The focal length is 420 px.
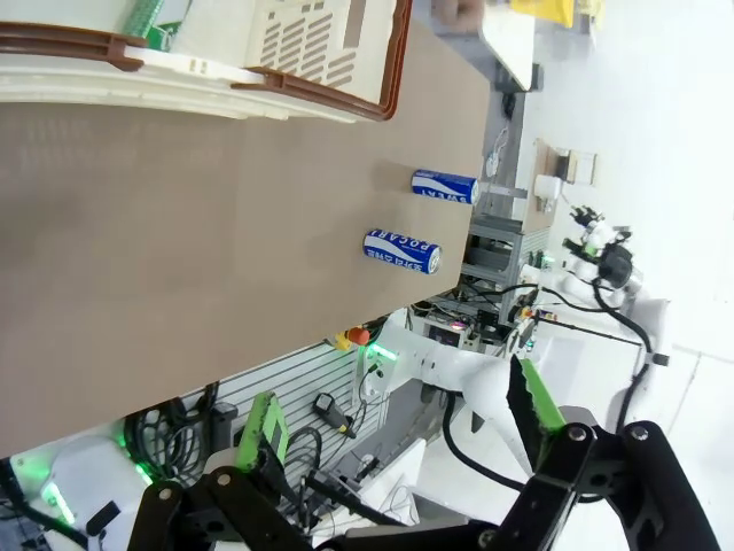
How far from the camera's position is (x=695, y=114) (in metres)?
3.103

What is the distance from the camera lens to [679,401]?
12.249 feet

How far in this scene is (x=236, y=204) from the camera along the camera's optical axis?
0.477 m

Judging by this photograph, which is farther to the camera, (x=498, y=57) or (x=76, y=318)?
(x=498, y=57)

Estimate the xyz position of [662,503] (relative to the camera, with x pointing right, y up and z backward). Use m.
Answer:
(0.074, -0.056, -0.075)

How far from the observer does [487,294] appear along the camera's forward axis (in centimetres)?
282.9

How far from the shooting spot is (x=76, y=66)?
0.146 metres

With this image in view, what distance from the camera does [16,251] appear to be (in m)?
0.270

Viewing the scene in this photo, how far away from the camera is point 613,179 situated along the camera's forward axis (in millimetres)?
3801

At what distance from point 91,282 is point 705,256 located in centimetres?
489.6

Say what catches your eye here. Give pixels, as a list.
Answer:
- basket [171,87]

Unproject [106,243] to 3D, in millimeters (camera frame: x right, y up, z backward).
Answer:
(-256, 37, -350)

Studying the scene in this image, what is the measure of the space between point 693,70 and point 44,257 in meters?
5.082

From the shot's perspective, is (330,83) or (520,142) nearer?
(330,83)

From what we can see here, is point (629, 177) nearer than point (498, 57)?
No

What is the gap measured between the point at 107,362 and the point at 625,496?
0.452 metres

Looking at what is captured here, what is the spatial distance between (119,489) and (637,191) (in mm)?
4694

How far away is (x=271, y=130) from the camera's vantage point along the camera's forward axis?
1.596 feet
